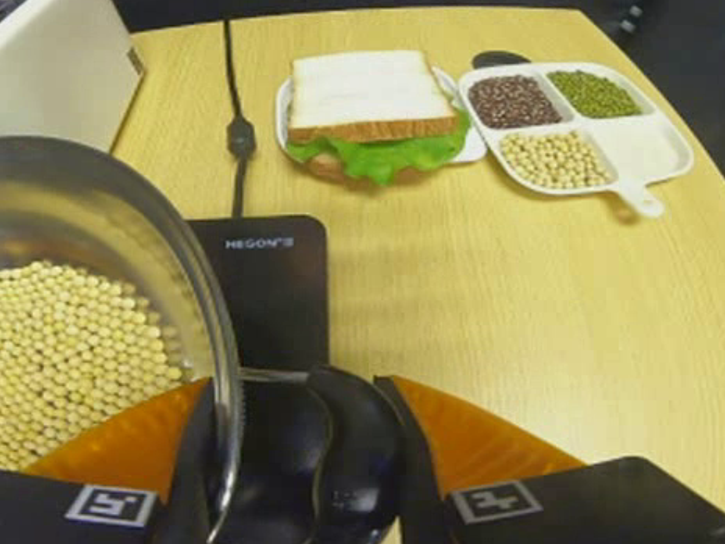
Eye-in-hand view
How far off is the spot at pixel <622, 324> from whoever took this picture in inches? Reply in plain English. From the lens, the spot at pixel <622, 324> is about 9.3 inches away.
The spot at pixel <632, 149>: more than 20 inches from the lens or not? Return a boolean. False
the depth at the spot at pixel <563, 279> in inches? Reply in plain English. The spot at pixel <563, 279> has a depth from the camera of 9.8 inches.
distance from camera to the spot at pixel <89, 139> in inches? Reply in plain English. Measured from the camera, the spot at pixel <89, 139> is 10.8 inches away.
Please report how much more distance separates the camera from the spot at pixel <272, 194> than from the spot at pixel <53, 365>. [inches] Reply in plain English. From the camera, the spot at pixel <272, 194> is more distant than the spot at pixel <53, 365> by 4.3 inches.
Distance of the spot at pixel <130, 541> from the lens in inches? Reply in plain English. The spot at pixel <130, 541> has a depth from the camera of 2.2 inches.
